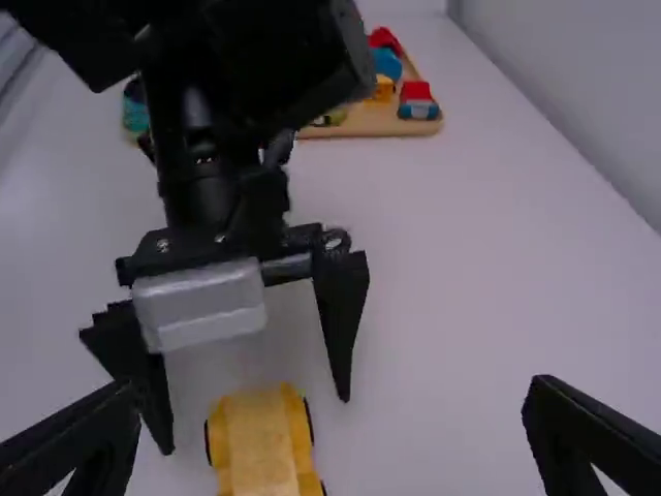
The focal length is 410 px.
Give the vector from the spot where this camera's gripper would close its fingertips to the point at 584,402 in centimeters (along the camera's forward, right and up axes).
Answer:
(-1.9, 4.7, 0.7)

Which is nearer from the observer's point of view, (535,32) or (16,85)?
(16,85)

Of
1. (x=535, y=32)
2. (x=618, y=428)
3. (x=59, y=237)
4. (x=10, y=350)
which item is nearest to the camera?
(x=618, y=428)

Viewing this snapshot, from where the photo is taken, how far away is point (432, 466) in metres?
0.24

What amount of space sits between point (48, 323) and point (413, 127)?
1.351ft

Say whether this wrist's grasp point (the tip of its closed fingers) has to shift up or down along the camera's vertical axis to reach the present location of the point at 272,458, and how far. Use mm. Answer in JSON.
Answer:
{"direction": "down", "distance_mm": 71}

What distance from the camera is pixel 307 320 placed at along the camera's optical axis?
0.31 metres

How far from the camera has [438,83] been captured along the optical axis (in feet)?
1.90

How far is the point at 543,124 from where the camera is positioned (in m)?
0.52

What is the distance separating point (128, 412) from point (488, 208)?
0.38 m

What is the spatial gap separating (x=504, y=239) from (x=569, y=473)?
1.060ft

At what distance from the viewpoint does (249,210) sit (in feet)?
0.56

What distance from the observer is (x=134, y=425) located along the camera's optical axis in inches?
3.66

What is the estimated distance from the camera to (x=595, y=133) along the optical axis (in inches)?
19.24

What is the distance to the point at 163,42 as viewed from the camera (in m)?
0.17

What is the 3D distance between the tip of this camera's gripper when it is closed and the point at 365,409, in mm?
185

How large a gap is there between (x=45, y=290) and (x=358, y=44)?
29.3 cm

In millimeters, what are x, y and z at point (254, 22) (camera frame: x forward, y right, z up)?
(162, -31, 93)

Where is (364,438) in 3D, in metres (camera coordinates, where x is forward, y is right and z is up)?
(0.253, 0.020, -0.117)

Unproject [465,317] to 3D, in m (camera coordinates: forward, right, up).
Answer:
(0.317, 0.104, -0.051)

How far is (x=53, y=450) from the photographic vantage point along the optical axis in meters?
0.07

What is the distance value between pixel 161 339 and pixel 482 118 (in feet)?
1.64

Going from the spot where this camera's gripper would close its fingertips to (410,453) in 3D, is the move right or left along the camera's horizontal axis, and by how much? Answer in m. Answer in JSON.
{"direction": "right", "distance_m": 0.048}

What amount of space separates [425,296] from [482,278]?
2.24 inches

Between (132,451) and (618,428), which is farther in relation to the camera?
(132,451)

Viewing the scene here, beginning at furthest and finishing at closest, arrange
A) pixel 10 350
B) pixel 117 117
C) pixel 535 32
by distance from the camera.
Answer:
pixel 535 32 > pixel 117 117 > pixel 10 350

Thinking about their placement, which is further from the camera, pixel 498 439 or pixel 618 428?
pixel 498 439
